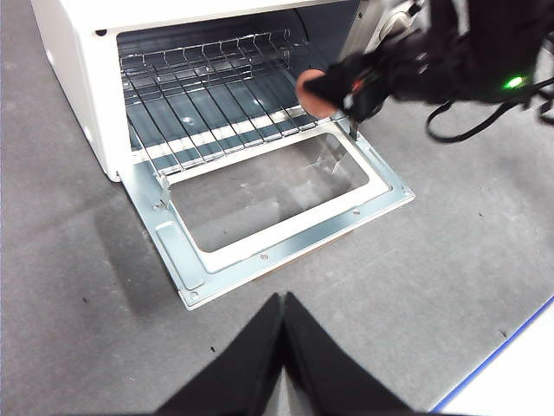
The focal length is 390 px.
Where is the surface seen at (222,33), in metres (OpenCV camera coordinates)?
(-0.082, -0.238, 0.536)

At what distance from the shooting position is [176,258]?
0.357 m

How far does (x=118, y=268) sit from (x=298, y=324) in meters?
0.329

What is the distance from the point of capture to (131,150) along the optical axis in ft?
1.261

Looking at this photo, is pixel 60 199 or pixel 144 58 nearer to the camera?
pixel 60 199

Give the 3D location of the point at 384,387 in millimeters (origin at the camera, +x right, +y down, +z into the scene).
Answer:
(18, 32, 70)

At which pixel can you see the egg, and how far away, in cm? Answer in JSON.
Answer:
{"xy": [318, 106], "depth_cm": 43.1}

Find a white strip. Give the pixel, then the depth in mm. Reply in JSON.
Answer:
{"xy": [510, 381], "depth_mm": 411}

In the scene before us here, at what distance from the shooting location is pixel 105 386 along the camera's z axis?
0.325 m

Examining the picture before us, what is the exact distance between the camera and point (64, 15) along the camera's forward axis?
27.2cm

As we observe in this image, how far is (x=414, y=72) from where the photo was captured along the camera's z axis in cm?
33.9

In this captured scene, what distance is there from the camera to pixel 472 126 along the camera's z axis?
2.096 feet

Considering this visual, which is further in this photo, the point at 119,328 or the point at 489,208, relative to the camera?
the point at 489,208

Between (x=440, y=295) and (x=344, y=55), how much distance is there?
0.299 meters

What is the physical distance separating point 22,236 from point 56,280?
5.8 cm

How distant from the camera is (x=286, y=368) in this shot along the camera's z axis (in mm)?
127

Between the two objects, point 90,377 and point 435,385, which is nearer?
point 90,377

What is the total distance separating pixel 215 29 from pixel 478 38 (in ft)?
1.173

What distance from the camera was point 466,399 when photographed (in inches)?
15.38
